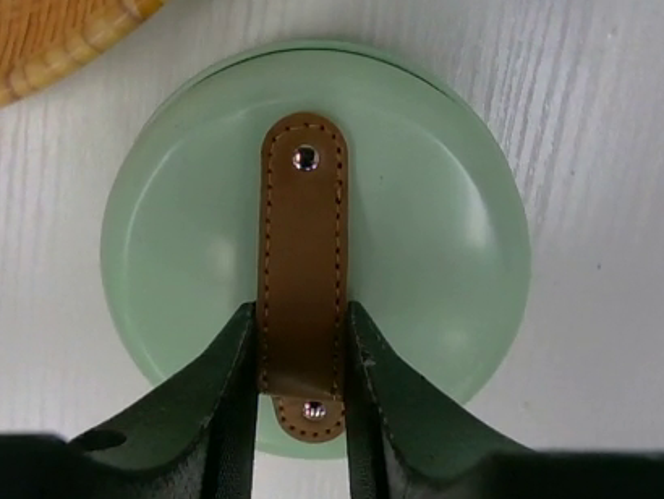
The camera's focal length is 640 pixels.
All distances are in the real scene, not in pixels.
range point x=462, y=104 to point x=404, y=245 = 0.037 m
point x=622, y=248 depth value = 0.196 m
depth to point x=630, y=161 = 0.186 m
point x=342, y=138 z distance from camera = 0.141 m
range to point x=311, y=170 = 0.141 m
